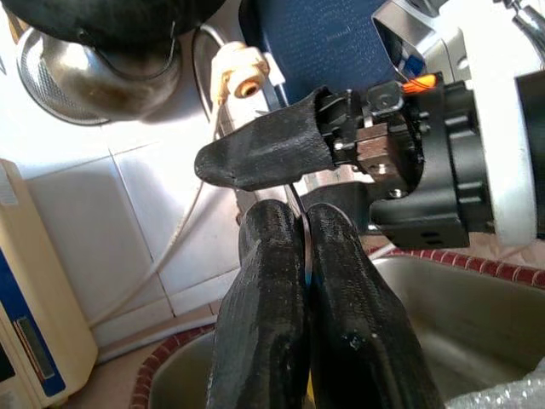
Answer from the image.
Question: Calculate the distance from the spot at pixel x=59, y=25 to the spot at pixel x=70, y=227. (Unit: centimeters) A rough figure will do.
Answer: 27

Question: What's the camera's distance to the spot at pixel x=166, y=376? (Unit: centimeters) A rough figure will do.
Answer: 42

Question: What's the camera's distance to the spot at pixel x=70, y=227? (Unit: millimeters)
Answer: 506

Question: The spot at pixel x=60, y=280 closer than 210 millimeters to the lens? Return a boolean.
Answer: false

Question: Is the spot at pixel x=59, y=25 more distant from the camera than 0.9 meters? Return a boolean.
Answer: false

